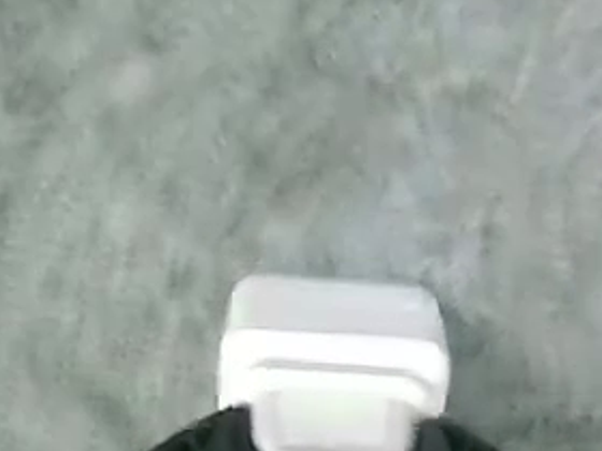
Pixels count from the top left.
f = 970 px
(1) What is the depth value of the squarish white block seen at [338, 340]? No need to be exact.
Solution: 122 mm
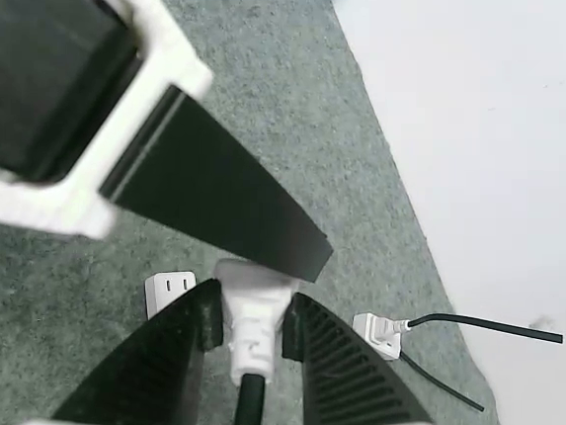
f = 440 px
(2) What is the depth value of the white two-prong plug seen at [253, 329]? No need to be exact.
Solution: 119 mm
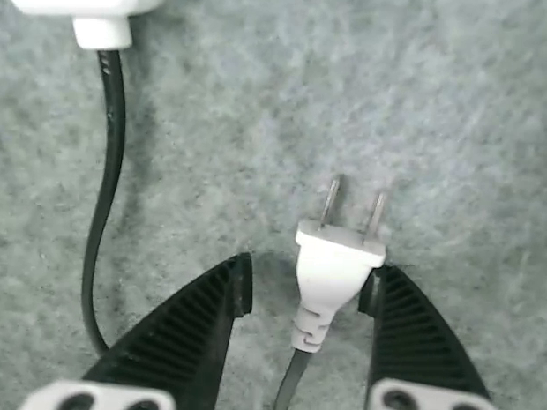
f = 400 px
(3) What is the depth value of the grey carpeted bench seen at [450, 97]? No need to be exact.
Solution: 92 mm
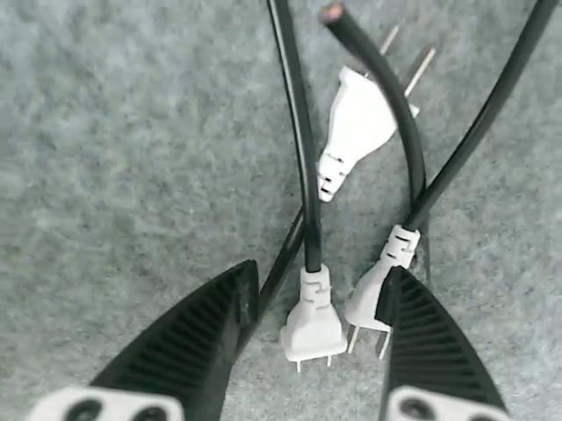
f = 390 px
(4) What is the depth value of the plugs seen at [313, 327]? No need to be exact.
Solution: 154 mm
